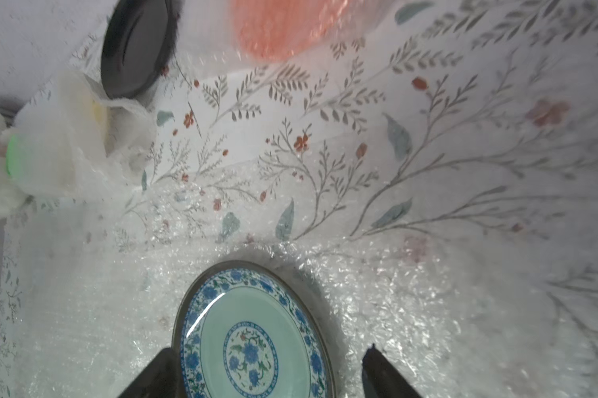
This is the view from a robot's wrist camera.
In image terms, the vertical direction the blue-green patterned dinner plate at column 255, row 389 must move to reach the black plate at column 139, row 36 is up.
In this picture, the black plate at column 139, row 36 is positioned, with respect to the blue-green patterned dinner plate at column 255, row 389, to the left.
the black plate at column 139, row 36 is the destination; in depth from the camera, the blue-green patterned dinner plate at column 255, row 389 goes farther
